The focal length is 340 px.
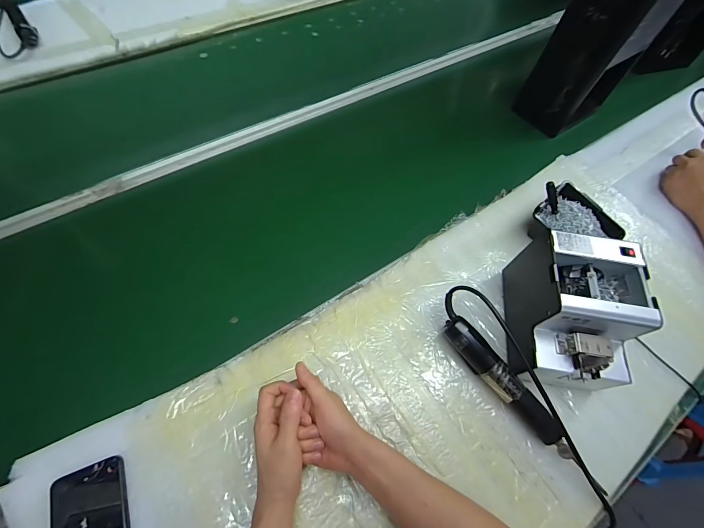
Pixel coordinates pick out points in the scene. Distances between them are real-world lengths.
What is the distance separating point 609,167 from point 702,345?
0.384m

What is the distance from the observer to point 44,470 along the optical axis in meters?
0.398

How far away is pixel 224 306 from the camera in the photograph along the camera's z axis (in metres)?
0.761

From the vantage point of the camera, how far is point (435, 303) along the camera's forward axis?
1.814 ft

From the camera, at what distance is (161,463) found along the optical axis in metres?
0.425

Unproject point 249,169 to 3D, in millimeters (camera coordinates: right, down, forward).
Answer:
(-233, -213, 762)

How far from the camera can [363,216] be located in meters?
0.790

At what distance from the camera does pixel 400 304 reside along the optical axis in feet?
1.803

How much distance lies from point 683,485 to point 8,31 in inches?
92.04

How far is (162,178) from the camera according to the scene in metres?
0.681

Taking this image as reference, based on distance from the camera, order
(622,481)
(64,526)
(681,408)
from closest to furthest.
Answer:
(64,526) → (622,481) → (681,408)

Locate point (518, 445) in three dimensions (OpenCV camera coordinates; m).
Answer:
(0.228, 0.249, 0.462)

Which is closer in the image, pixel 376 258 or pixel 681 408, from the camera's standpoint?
pixel 681 408

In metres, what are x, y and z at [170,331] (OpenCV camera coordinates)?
(-0.376, 0.139, 0.698)

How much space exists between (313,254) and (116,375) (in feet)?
1.497

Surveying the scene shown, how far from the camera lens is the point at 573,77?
2.237 feet

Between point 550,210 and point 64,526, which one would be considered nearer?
point 64,526

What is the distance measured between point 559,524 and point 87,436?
60.1cm

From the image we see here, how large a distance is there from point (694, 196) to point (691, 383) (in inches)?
15.31

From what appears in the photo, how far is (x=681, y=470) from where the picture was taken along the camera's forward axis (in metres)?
0.990

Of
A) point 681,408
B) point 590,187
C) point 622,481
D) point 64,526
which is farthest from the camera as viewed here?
point 590,187

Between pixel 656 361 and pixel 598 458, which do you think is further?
pixel 656 361

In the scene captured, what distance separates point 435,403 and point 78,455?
461 millimetres
